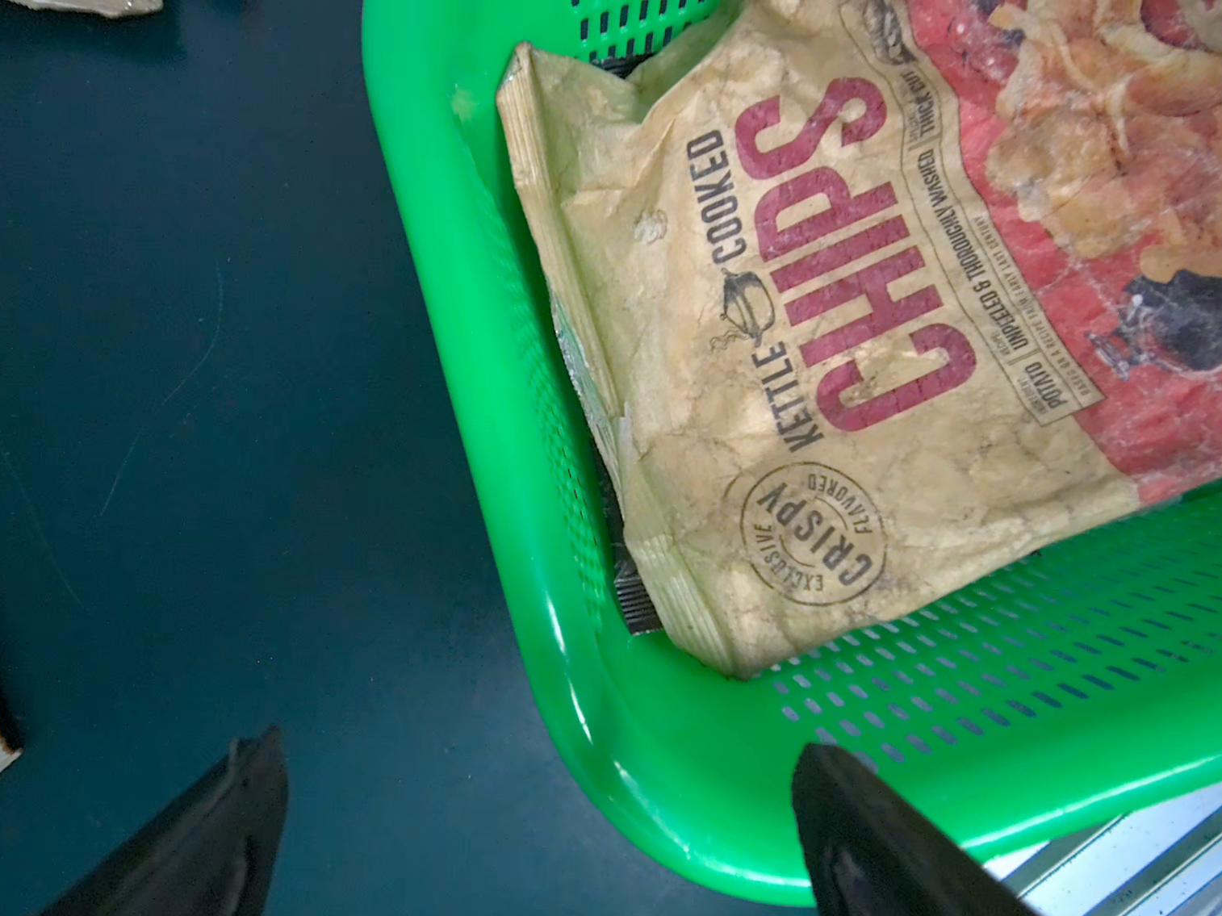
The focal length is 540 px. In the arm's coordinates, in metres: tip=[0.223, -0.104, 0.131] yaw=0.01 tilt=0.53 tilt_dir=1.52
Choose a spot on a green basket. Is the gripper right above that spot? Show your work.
Green basket: at (1116, 674)
Going straight down, the gripper lands at: (537, 717)
Gap right in the picture ≈ 0.153 m
Gap up in the picture ≈ 0.003 m
Picture right, in the arm's axes = (cos(yaw), sin(yaw)) = (cos(0.01), sin(0.01)) = (1.000, 0.010)
Picture up, in the arm's axes = (-sin(yaw), cos(yaw)) = (-0.010, 1.000)
Move = gap right × picture right + gap up × picture up = 0.153 × (1.000, 0.010) + 0.003 × (-0.010, 1.000) = (0.153, 0.005) m
Target = tip + move = (0.223, -0.104) + (0.153, 0.005) = (0.376, -0.099) m
Length of the move = √(0.153² + 0.005²) = 0.153 m
Lined up (within 0.02 m)? 0.153 ≥ 0.02, so no
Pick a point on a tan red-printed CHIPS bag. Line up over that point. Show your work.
Tan red-printed CHIPS bag: at (928, 244)
Going straight down, the gripper lands at: (537, 717)
Gap right in the picture ≈ 0.127 m
Gap up in the picture ≈ 0.123 m
Picture right, in the arm's axes = (cos(yaw), sin(yaw)) = (cos(0.01), sin(0.01)) = (1.000, 0.010)
Picture up, in the arm's axes = (-sin(yaw), cos(yaw)) = (-0.010, 1.000)
Move = gap right × picture right + gap up × picture up = 0.127 × (1.000, 0.010) + 0.123 × (-0.010, 1.000) = (0.126, 0.124) m
Target = tip + move = (0.223, -0.104) + (0.126, 0.124) = (0.349, 0.020) m
Length of the move = √(0.126² + 0.124²) = 0.177 m
Already lined up (within 0.02 m)? 0.177 ≥ 0.02, so no
